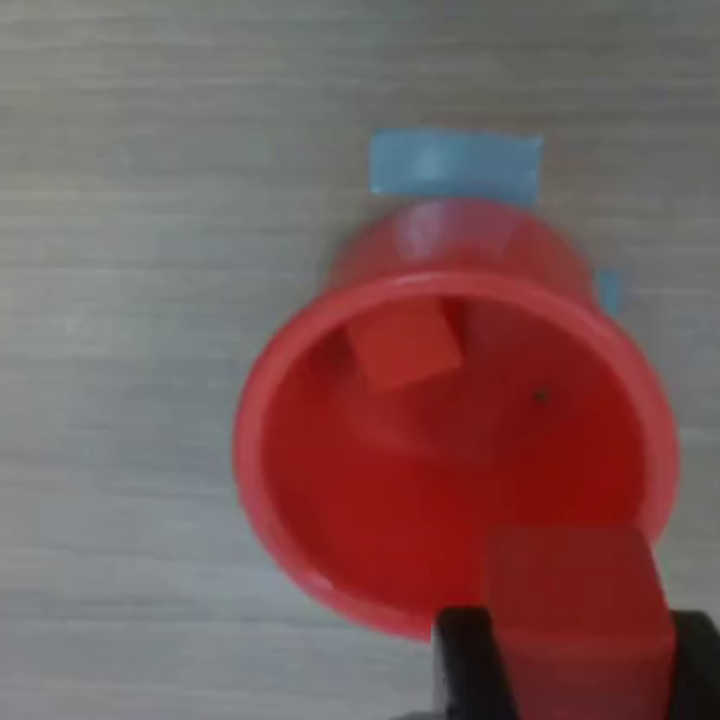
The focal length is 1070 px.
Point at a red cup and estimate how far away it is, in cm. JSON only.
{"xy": [452, 396], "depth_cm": 30.2}
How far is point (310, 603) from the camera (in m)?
0.345
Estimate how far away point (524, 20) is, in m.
0.262
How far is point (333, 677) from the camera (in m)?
0.357
